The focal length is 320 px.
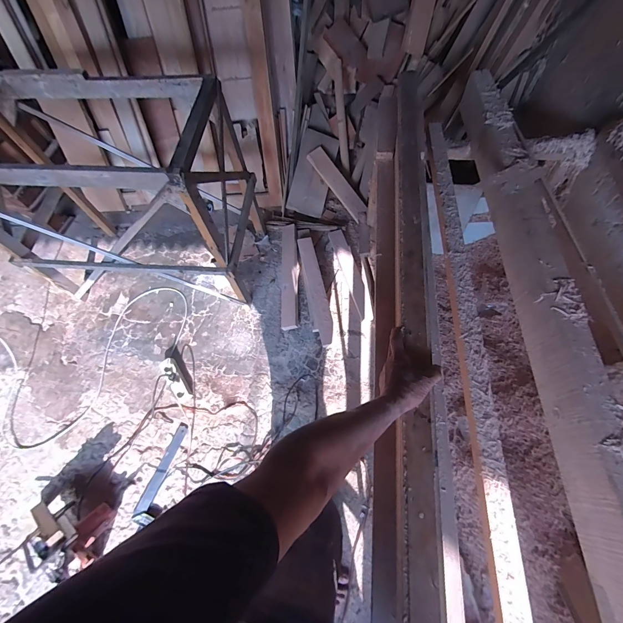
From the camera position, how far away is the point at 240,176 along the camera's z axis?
125.5 centimetres

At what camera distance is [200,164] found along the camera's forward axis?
1592mm

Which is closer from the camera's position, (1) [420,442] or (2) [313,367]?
(1) [420,442]

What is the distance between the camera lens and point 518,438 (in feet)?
3.478

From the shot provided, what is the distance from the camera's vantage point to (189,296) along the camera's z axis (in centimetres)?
157.9

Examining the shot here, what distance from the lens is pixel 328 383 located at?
1336mm

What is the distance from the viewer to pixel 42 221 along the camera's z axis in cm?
139.9

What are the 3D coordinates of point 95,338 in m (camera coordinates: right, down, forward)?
(-1.029, 0.131, 1.504)

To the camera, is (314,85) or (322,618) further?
(314,85)

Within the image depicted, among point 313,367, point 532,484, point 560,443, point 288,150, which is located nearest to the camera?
point 560,443

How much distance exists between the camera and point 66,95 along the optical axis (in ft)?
3.626

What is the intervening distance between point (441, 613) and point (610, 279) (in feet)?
3.391

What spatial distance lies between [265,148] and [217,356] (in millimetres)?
1087

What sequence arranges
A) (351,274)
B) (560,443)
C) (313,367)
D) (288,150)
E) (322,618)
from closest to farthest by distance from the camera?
(322,618) → (560,443) → (313,367) → (351,274) → (288,150)

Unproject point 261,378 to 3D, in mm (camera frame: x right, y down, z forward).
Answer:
(-213, 289, 1354)

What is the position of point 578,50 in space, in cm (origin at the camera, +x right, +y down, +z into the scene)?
(93.5, -91.3, 110.5)

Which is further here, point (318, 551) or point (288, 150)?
point (288, 150)

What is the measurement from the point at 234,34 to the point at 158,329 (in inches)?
57.19

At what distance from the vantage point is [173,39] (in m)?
1.375

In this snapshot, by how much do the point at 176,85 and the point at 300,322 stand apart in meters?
0.975

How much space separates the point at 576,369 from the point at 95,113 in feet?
7.132

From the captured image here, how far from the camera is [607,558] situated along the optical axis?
0.536 metres

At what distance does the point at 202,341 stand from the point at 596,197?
1.570 meters
